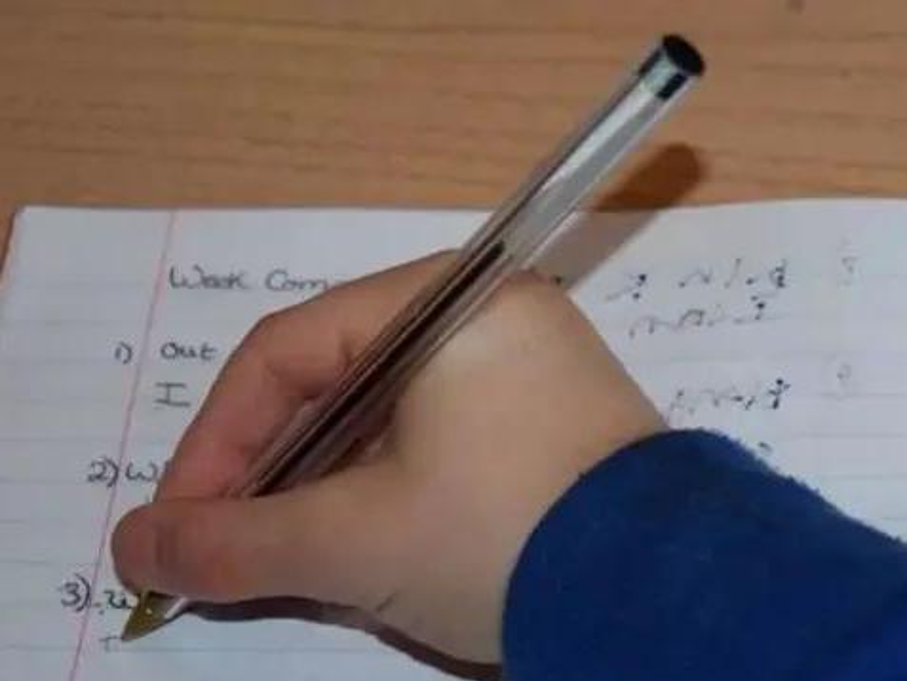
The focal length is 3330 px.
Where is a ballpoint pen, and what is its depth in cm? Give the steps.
Pixel: (459, 288)
Edges: (122, 636), (693, 48)
Size in pixels = √((693 - 122)² + (636 - 48)²) = 820 px
Real size ≈ 13.8 cm
Depth = focal length × real size / size in pixels = 3330 × 13.8 / 820 = 56.0 cm
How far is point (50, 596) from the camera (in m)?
0.613
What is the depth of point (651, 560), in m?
0.553
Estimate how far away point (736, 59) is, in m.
0.648
